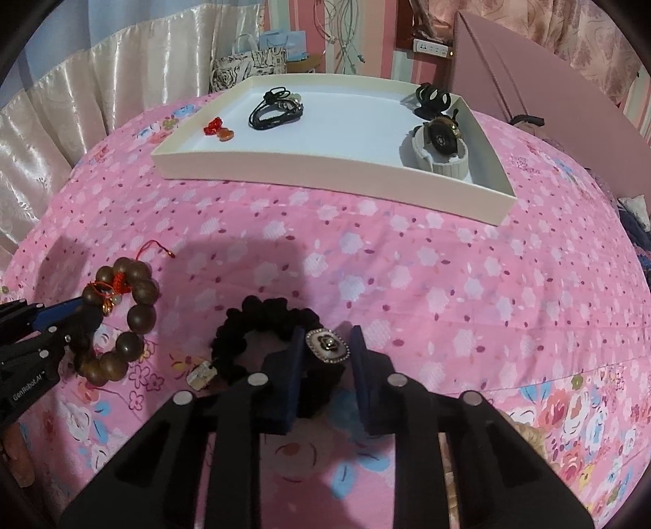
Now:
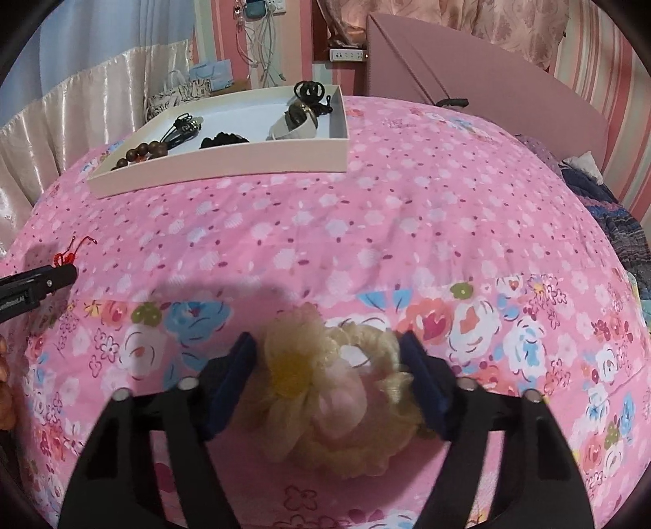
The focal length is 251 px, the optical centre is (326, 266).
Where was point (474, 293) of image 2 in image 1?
[582, 384]
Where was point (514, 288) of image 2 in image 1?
[601, 378]
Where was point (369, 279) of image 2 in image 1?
[527, 371]
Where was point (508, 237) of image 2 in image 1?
[605, 326]
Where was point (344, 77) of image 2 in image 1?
[425, 69]
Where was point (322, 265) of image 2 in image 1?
[496, 355]
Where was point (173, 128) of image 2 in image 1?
[264, 102]
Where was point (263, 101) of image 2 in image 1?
[372, 92]
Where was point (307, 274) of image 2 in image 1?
[484, 363]
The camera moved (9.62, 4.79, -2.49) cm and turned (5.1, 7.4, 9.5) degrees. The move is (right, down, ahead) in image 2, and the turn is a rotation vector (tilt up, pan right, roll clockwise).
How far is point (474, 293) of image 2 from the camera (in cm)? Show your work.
Match in image 1: (582, 384)
Lens distortion: too large to triangulate
Depth by eye ≈ 13.4 cm
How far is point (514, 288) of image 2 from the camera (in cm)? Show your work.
Match in image 1: (601, 378)
Lens distortion: too large to triangulate
Depth by eye ≈ 13.5 cm
